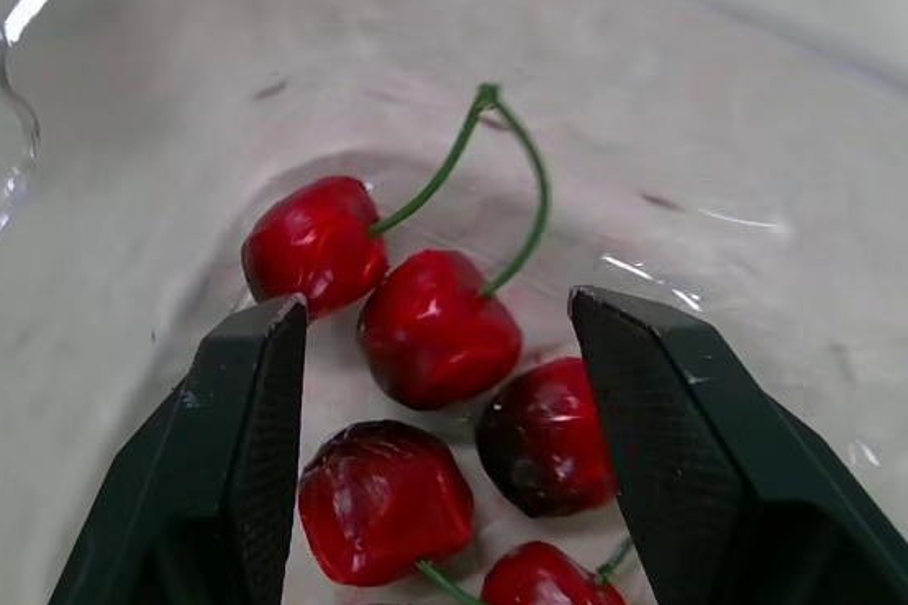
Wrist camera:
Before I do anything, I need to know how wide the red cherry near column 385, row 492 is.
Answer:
0.031 meters.
